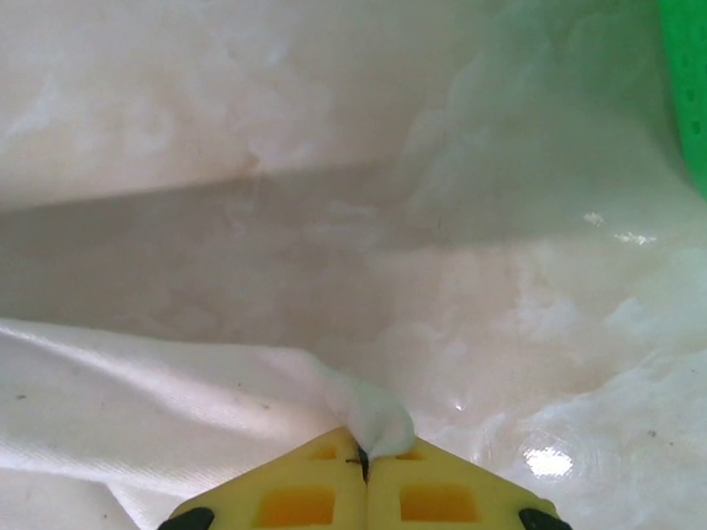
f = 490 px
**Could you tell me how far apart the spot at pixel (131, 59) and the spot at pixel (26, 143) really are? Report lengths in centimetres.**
4.0 centimeters

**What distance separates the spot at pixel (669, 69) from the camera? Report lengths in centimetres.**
12.1 centimeters

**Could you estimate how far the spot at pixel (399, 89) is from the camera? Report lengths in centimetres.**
13.0 centimeters

